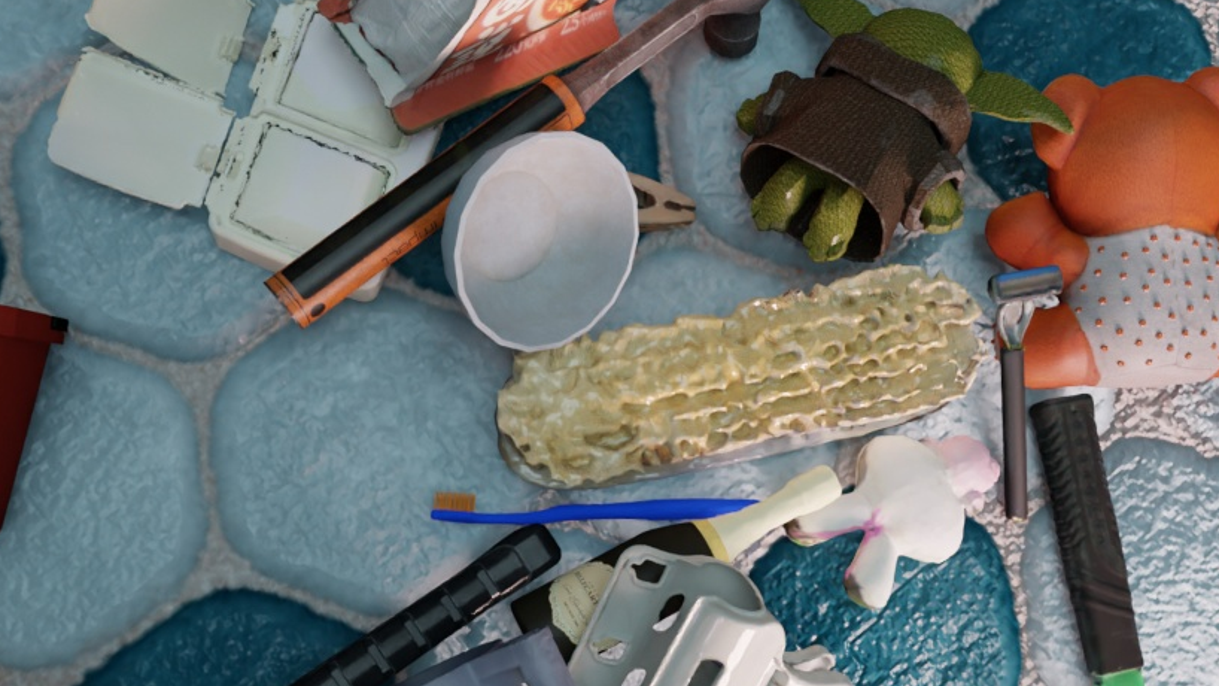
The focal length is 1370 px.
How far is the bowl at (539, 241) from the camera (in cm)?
66.5
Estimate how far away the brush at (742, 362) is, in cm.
72.9
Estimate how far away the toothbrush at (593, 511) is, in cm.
73.1
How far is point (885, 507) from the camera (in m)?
0.731
